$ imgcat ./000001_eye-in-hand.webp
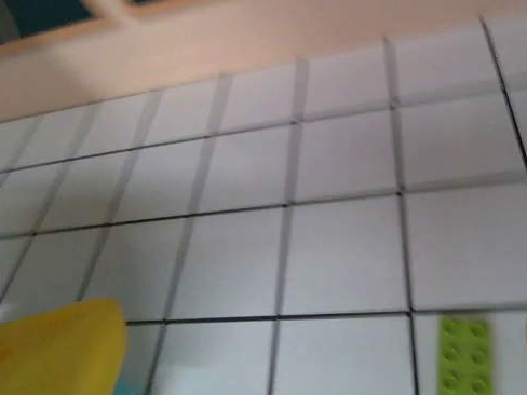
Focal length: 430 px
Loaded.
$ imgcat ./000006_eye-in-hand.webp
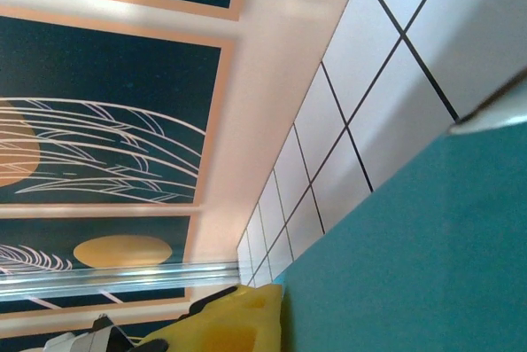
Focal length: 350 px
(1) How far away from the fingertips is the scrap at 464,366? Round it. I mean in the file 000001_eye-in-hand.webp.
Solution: My estimate: 22 cm.
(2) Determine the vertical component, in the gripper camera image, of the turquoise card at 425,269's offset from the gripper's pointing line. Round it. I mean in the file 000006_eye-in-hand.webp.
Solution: Looks like 4 cm up.
